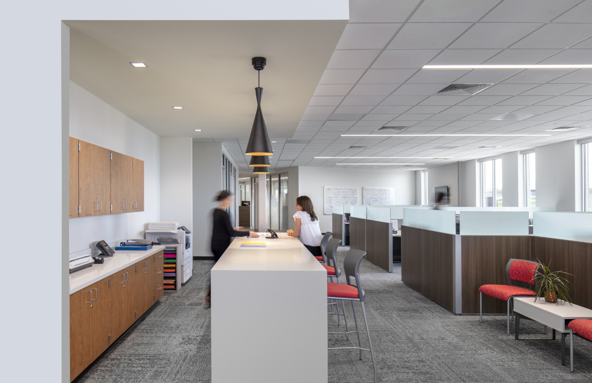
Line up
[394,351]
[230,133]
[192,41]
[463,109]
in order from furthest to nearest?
[230,133] → [463,109] → [394,351] → [192,41]

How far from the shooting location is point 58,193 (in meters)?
2.03

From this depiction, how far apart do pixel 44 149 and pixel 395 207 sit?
8493mm

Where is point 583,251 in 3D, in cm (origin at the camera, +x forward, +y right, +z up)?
(379, 311, -64)

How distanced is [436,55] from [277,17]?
6.47 ft

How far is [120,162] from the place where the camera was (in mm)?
4266

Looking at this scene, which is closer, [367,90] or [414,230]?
[367,90]

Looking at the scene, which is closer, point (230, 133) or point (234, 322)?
point (234, 322)

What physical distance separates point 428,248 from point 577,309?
216 cm

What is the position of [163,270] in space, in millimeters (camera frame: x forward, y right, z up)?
(5383, -2034, -1217)

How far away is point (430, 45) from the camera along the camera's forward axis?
3.23 meters

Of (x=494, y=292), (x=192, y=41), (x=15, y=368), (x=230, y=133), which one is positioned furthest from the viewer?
(x=230, y=133)

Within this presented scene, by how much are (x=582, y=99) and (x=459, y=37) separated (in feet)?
10.6

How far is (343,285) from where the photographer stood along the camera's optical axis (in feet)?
10.6

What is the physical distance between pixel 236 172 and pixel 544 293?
12134 mm

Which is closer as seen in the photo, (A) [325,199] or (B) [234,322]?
(B) [234,322]

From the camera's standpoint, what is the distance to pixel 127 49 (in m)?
2.69

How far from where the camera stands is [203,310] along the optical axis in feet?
15.1

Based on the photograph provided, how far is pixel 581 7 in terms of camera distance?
2582mm

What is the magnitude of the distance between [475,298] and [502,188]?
740cm

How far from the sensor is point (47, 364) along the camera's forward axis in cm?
199

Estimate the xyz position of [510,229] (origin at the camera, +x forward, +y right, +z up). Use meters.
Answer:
(4.58, 2.81, -0.49)

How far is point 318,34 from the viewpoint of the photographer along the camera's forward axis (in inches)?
95.9
